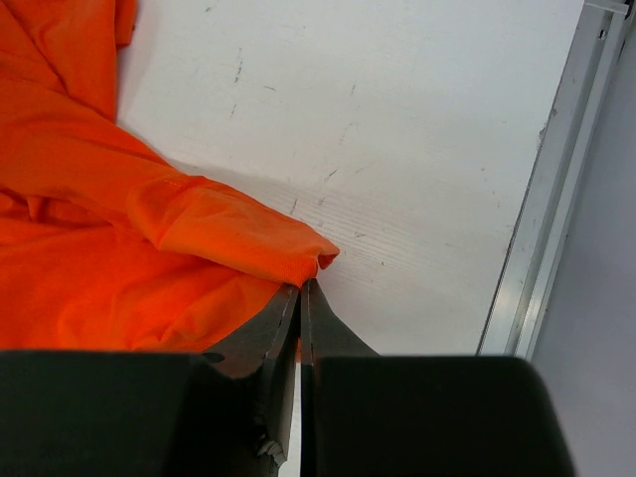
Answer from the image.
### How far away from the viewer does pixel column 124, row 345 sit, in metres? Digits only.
0.285

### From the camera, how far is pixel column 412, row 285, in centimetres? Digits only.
33.8

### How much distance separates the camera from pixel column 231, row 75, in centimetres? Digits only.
35.6

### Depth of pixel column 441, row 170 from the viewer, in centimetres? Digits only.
34.4

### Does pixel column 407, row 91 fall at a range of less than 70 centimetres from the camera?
Yep

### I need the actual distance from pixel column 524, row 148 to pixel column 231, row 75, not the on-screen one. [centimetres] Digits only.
27.3

